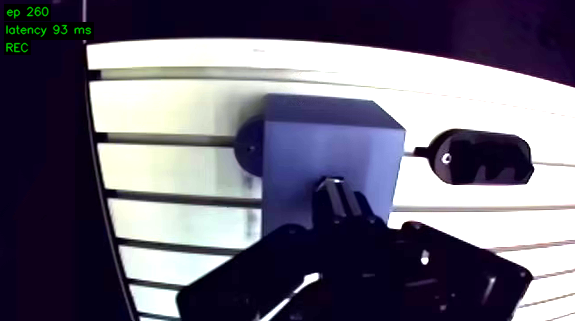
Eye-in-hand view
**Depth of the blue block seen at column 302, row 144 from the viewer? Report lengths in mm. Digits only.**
174

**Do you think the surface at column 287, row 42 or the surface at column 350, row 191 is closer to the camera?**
surface at column 350, row 191

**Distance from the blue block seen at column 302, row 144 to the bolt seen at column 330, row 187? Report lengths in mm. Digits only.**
26

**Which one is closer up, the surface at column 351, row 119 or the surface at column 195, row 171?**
surface at column 351, row 119

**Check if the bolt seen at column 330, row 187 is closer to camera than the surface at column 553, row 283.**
yes

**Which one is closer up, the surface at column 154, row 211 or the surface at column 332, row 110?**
surface at column 332, row 110

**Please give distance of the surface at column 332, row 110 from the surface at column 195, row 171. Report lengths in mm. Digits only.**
117

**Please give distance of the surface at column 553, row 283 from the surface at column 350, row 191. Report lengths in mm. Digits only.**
385

